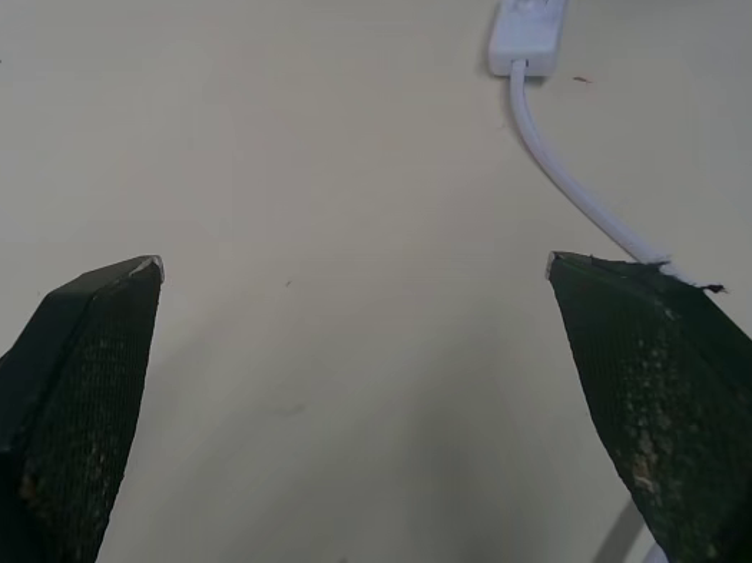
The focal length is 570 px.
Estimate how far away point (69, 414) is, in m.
0.065
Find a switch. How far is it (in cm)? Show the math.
Pixel: (529, 19)
Endpoints: (495, 15), (560, 28)
Size in the image = sqrt((560 - 495)^2 + (28 - 15)^2) = 66 px
Actual size ≈ 2.5 cm
Depth = focal length * actual size / size in the image = 570 * 2.5 / 66 = 21.6 cm
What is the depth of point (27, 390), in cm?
6.1
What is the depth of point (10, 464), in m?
0.057
